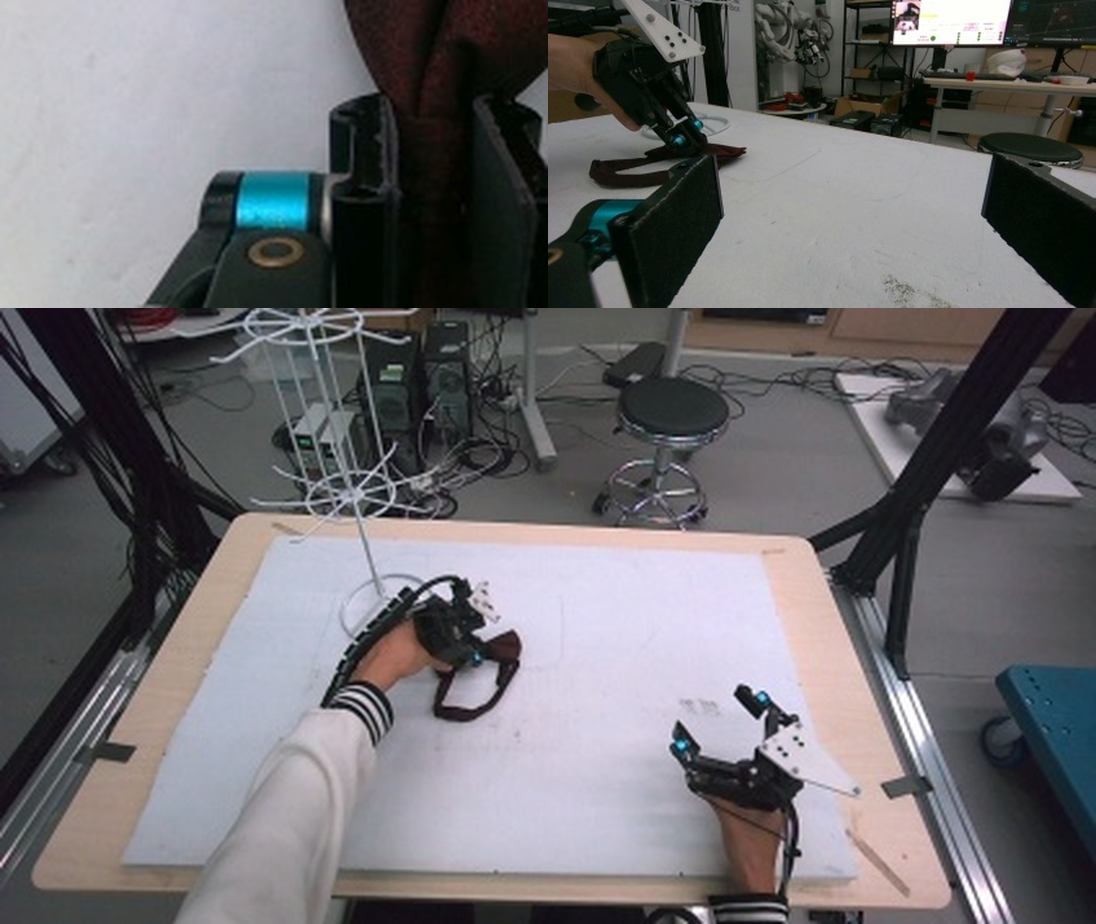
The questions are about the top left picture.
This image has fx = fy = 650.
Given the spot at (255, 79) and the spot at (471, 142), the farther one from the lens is the spot at (255, 79).
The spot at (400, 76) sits 9.6 centimeters from the camera.
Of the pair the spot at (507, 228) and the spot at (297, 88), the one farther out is the spot at (297, 88).
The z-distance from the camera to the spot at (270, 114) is 12.7 centimeters.
